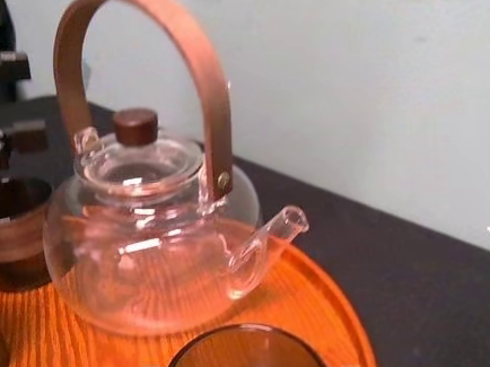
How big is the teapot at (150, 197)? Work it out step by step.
Real size ≈ 19.3 cm
Opposite edges: (58, 29), (216, 317)
Size in pixels = sqrt((216 - 58)^2 + (317 - 29)^2) = 328 px
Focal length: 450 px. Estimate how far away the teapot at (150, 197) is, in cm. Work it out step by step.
Depth = focal length * real size / size in pixels = 450 * 19.3 / 328 = 26.5 cm
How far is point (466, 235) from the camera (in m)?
0.368
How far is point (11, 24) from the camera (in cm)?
85.2
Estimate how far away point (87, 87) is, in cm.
73.4
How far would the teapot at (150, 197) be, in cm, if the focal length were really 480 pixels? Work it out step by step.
Depth = focal length * real size / size in pixels = 480 * 19.3 / 328 = 28.2 cm
